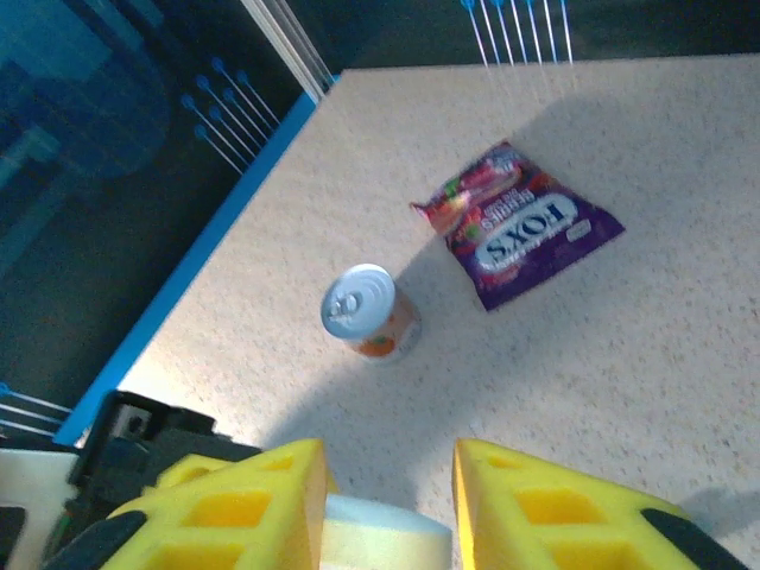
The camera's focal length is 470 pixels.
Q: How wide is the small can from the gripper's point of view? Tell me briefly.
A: It's about 6.4 cm across.
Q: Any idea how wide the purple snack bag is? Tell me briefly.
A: 11.6 cm, roughly.
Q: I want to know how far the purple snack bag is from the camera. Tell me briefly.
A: It's roughly 41.5 cm from the lens.
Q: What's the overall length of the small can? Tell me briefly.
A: Maybe 9.4 cm.
